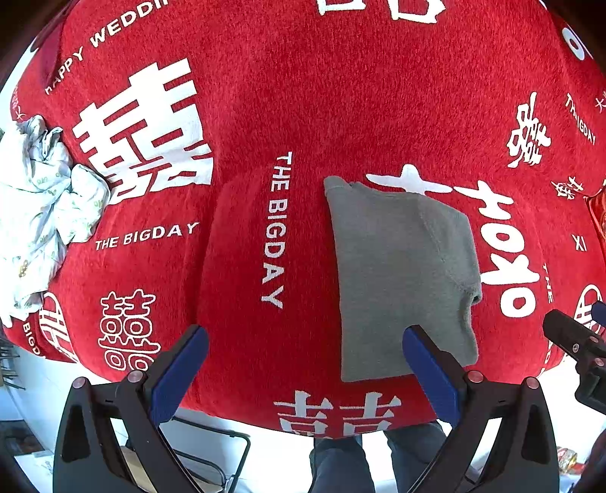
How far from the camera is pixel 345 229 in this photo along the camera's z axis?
331 mm

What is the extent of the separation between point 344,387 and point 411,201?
0.32 metres

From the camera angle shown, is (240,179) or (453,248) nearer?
(453,248)

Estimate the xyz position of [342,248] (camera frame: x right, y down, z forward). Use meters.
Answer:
(0.054, -0.013, 0.323)

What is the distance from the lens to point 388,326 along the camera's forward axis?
0.29 m

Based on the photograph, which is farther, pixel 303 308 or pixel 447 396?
pixel 303 308

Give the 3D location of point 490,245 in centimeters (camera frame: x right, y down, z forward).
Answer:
(36.9, -2.3, 35.5)

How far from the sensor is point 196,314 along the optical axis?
1.269ft

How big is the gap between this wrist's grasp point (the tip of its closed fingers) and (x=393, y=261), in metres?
0.22

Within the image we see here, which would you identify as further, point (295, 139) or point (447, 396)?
point (295, 139)

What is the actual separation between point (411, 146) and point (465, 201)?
0.16m

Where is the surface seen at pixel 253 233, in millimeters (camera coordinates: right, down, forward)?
(-89, -42, 405)

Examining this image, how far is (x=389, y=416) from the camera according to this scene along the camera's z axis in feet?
1.01

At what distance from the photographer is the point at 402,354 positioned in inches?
10.92

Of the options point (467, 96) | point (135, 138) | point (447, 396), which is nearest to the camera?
point (447, 396)

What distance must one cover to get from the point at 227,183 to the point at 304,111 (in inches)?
9.30

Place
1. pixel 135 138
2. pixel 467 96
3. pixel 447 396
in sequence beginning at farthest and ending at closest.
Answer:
pixel 135 138 → pixel 467 96 → pixel 447 396

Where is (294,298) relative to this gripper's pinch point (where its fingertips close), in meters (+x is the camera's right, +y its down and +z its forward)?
(-0.015, 0.028, 0.225)

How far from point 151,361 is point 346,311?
0.38 metres

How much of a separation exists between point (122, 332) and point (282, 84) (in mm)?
556

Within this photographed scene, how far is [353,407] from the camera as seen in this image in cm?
31.0

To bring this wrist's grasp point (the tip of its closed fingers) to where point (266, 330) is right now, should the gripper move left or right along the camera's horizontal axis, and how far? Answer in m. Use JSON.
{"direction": "left", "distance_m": 0.058}

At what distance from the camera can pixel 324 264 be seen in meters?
0.37

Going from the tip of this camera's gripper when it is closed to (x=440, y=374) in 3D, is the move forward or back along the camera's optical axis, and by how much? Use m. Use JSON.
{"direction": "back", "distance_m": 0.059}

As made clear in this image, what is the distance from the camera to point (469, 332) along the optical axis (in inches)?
10.31

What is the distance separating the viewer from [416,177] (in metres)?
0.42

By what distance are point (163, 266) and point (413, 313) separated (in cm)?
44.7
